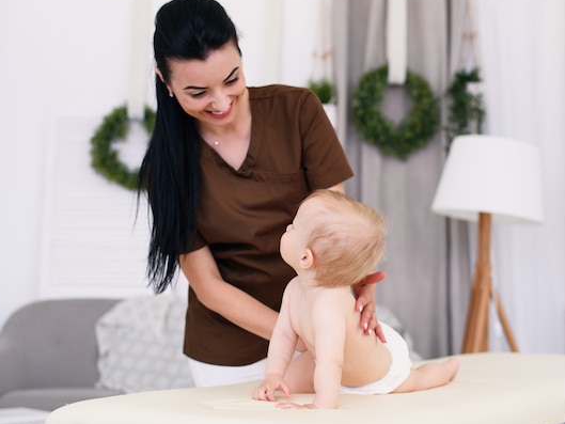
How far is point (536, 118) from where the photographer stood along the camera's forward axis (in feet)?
13.0

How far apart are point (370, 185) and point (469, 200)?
668 mm

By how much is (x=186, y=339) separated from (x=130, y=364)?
1.99 m

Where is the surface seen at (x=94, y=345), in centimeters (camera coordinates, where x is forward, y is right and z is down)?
(387, -85, 60)

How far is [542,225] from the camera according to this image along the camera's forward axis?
12.9 feet

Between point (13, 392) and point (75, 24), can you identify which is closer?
point (13, 392)

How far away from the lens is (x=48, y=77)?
424 centimetres

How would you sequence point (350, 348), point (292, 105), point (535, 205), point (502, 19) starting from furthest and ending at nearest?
point (502, 19) → point (535, 205) → point (292, 105) → point (350, 348)

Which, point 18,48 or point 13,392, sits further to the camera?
point 18,48

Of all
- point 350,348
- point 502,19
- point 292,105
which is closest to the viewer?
point 350,348

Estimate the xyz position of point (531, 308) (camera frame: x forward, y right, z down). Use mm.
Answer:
(3946, 1158, 447)

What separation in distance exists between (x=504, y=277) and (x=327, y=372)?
281cm

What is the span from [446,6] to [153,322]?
1992mm

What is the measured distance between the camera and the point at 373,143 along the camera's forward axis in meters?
3.88

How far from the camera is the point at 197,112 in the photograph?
63.9 inches

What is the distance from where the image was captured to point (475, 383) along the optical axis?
1636 millimetres

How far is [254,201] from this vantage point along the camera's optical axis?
5.54 ft

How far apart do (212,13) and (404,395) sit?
0.76 metres

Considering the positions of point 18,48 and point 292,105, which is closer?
point 292,105

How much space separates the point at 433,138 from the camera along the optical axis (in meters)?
3.94

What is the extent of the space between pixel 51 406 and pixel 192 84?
2223mm

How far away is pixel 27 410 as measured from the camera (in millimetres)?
3056

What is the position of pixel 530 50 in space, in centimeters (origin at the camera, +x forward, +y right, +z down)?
(402, 118, -77)
